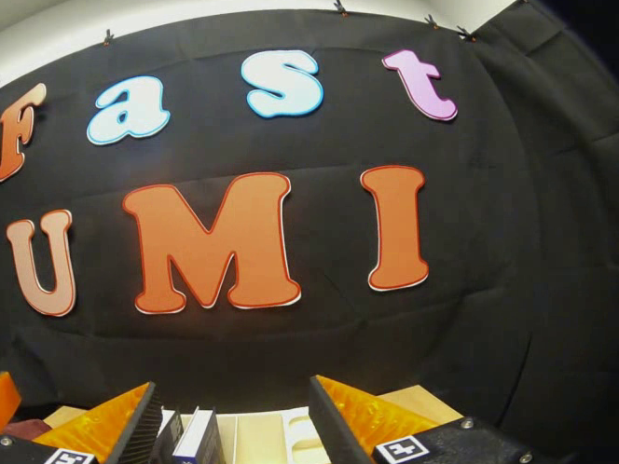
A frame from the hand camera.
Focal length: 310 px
[request] From where this photo was taken, how far away is pixel (x=303, y=205) (cm)? Tell me briefly.
[reply] Seen from the camera, pixel (x=303, y=205) lies at a depth of 59.3 centimeters.
[request] Is the camera more than 50 centimeters away from pixel (x=270, y=384)? (yes/no)
[reply] yes
[request] Give the depth of pixel (x=396, y=318) relative to the camera. In cm, please. Tell me briefly.
[reply] Relative to the camera, pixel (x=396, y=318) sits at a depth of 65.1 centimeters.
[request] What's the camera depth reading for pixel (x=323, y=352) (cm)? Tell me briefly.
[reply] From where the picture was taken, pixel (x=323, y=352) is about 63.3 centimeters away.
[request] how far is pixel (x=197, y=351) from pixel (x=109, y=52) in real life
In cm, please. Tell me briefly.
[reply] Straight-line distance, pixel (x=109, y=52) to pixel (x=197, y=351): 97.9 centimeters.
[request] Please give distance of pixel (x=270, y=384) from pixel (x=396, y=318). In cm, please. Tell me briefly.
[reply] Measured point to point, pixel (x=270, y=384) and pixel (x=396, y=318) are 34.3 centimeters apart.
[request] Tell me the distance from the viewpoint to pixel (x=165, y=126). In cm, please. Tell me briefly.
[reply] Pixel (x=165, y=126) has a depth from the camera of 59.1 centimeters.
[request] Between pixel (x=323, y=352) and pixel (x=165, y=126), how far is it (cm)? Tell me briefly.
[reply] Straight-line distance, pixel (x=165, y=126) to pixel (x=323, y=352): 68.7 centimeters.
